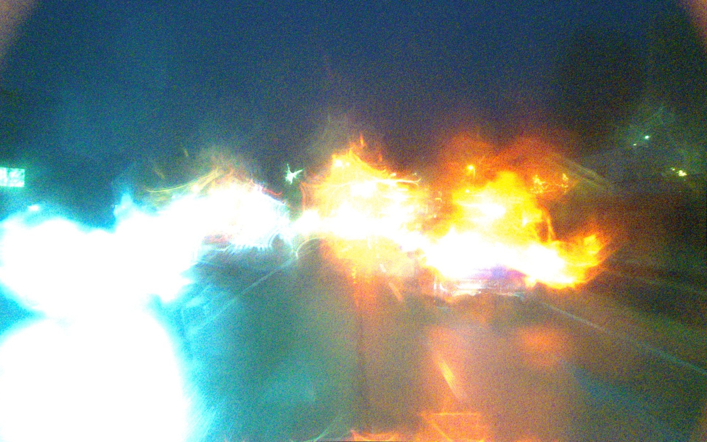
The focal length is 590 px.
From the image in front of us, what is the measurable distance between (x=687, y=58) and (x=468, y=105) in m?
16.4

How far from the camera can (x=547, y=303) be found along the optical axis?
913 cm

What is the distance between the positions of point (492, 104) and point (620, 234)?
7.91 meters

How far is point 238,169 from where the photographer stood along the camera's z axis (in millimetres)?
63586

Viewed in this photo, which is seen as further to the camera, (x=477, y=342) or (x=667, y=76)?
(x=667, y=76)

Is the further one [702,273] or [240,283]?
[702,273]

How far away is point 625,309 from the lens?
9195 millimetres

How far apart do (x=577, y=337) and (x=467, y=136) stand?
816 inches

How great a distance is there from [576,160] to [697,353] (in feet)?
81.6

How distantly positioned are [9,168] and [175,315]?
157 feet

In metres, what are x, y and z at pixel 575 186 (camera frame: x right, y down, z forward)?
(11.15, -1.51, 30.67)

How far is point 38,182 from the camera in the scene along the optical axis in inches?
2033

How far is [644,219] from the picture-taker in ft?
75.3

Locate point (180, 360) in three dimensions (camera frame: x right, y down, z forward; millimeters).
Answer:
(-1953, 1492, 6495)

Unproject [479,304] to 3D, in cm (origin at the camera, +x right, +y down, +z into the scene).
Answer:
(185, 128, 918)

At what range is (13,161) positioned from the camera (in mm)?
48901

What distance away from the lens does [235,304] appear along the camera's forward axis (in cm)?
1022

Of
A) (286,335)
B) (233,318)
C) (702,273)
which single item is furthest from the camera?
(702,273)

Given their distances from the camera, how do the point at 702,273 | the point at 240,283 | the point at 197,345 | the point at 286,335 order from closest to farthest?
the point at 197,345, the point at 286,335, the point at 240,283, the point at 702,273

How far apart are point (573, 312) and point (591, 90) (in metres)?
4.57

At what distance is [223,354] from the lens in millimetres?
6691

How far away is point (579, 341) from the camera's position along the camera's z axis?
301 inches
